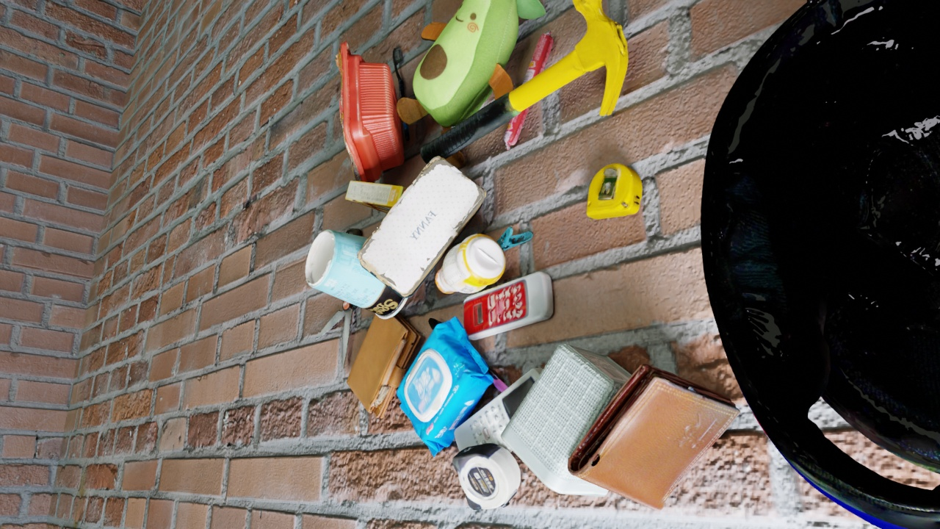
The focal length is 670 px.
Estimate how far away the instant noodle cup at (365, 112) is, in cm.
100.7
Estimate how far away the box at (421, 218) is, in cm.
84.2
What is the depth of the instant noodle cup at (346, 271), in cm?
91.0
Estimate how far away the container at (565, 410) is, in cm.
63.6
